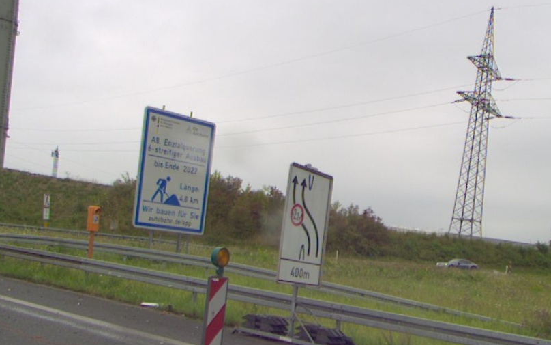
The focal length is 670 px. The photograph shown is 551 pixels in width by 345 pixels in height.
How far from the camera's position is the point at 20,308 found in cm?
1202

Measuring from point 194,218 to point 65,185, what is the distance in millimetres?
45653

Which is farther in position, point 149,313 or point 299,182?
point 149,313

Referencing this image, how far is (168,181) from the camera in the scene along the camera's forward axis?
25495mm

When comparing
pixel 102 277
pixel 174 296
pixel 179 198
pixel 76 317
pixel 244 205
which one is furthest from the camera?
pixel 244 205

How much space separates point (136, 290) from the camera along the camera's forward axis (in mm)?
16751

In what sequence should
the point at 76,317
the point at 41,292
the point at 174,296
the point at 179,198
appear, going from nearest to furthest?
the point at 76,317, the point at 41,292, the point at 174,296, the point at 179,198

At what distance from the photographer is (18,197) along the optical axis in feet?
215

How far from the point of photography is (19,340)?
8853mm

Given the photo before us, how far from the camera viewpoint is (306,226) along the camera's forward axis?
1194 centimetres

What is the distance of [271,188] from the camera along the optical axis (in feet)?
223

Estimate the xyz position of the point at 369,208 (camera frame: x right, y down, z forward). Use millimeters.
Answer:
(10281, 3700, 72296)

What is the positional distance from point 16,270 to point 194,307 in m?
6.71

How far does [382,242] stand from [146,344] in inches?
2374

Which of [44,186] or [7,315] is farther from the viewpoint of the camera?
[44,186]

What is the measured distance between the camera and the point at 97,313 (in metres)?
12.7

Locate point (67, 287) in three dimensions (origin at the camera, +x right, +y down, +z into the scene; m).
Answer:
(-5.16, 2.79, 17.24)

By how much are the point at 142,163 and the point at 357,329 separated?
13.9 meters

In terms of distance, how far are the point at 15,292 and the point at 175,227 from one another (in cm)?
1119

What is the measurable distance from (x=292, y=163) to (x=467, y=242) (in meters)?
66.3

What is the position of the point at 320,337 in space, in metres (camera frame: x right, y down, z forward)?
(0.77, 2.68, 11.15)

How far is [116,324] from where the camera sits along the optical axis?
1130cm
